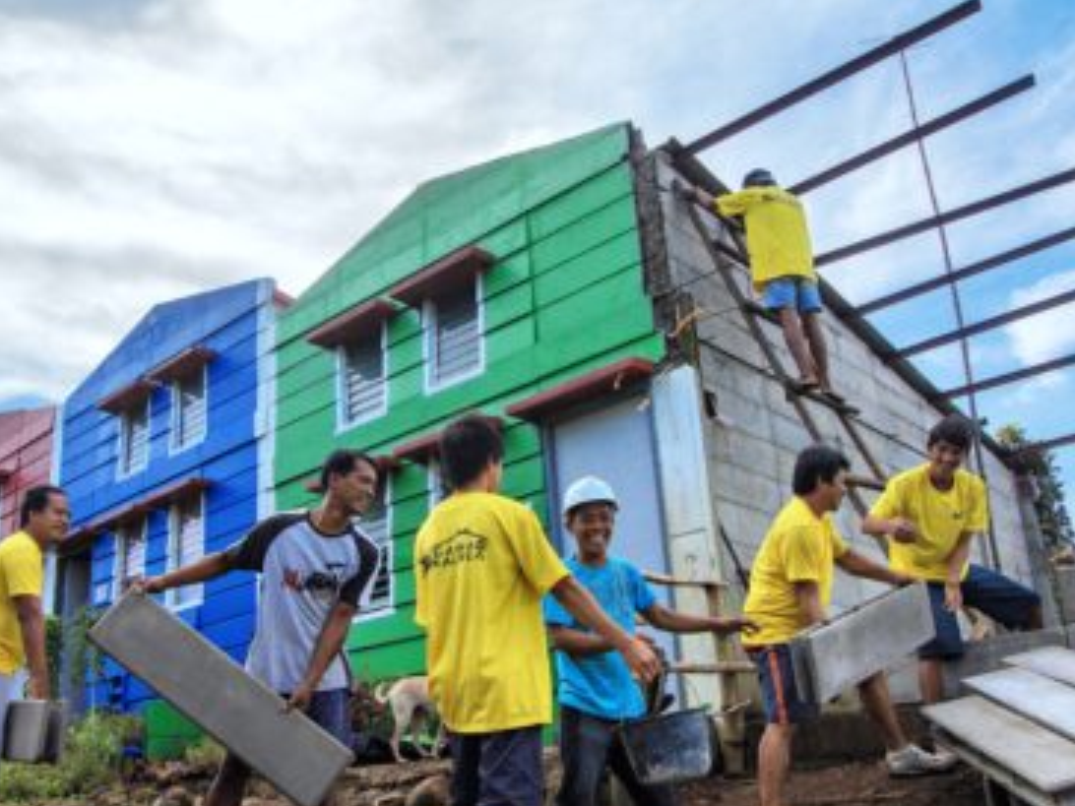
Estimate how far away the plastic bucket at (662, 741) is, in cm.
362.7
